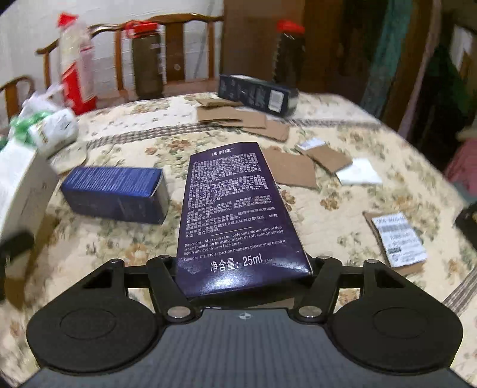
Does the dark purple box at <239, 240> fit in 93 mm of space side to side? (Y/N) Y.
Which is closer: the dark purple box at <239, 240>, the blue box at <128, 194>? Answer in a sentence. The dark purple box is the nearer one.
